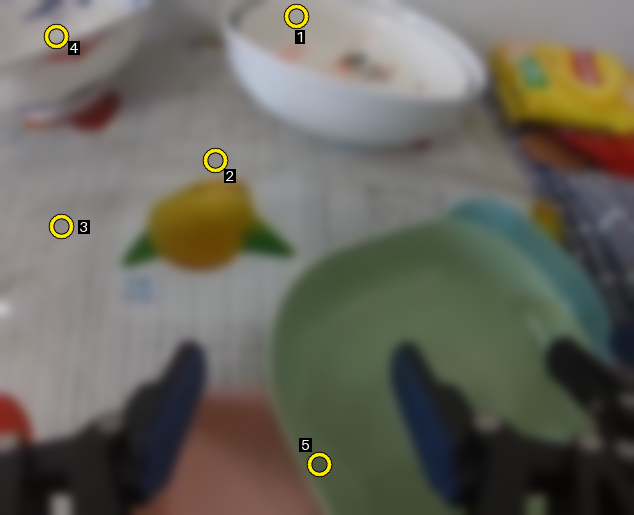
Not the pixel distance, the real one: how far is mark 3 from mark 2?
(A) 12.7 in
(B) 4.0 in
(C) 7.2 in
(B)
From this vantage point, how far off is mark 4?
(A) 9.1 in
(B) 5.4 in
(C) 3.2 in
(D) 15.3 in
(A)
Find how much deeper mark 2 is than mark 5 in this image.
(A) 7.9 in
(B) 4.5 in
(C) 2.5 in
(B)
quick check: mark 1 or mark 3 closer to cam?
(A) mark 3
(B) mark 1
(A)
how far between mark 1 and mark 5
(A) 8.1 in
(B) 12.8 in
(B)
